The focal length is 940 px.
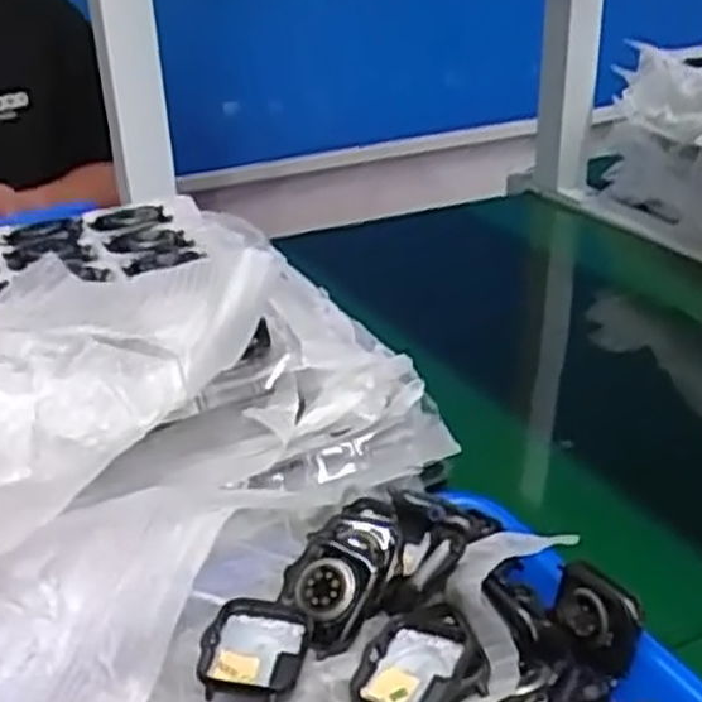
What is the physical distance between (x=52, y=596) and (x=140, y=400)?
84 millimetres

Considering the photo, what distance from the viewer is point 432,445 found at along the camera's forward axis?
46.5cm

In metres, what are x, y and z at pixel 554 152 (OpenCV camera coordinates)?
(0.200, -0.194, 0.936)

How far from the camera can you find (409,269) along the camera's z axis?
99.6cm

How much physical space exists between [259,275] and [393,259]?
0.620 meters

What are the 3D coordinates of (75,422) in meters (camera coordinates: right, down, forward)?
(-0.103, 0.027, 0.355)

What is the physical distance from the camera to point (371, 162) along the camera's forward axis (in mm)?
1516

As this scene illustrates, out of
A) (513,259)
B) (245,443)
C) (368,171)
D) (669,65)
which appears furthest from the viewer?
(368,171)

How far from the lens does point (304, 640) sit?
35.8cm

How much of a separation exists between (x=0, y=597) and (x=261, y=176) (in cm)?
117.2

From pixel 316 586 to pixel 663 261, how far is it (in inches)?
24.27

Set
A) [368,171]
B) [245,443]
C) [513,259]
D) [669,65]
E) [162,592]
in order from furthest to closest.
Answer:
[368,171], [513,259], [669,65], [245,443], [162,592]

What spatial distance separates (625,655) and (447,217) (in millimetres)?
696

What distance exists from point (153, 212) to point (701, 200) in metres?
0.485

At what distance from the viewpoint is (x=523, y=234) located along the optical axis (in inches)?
37.96

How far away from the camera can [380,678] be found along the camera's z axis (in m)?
0.348

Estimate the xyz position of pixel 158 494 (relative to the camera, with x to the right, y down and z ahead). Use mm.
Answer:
(-80, 60, 390)

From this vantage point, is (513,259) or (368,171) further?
(368,171)

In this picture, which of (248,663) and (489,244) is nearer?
(248,663)

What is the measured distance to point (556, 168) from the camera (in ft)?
3.117

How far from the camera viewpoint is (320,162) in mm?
1499

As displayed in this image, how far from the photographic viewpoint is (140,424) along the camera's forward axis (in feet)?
1.170

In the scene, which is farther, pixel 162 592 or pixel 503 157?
pixel 503 157
